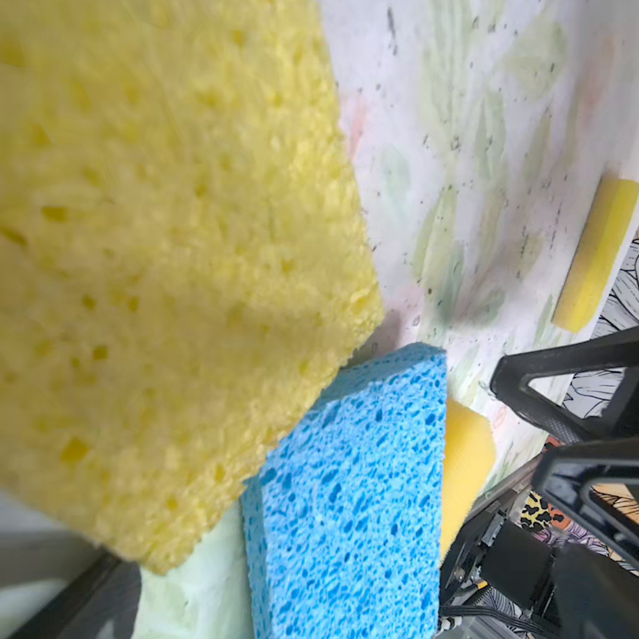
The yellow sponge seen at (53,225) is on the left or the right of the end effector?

left

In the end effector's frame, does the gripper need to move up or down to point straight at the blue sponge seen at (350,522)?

down

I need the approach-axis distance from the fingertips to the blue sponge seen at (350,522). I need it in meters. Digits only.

0.031

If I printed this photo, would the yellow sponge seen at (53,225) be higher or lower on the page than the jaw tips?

higher

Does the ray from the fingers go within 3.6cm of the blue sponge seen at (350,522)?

yes

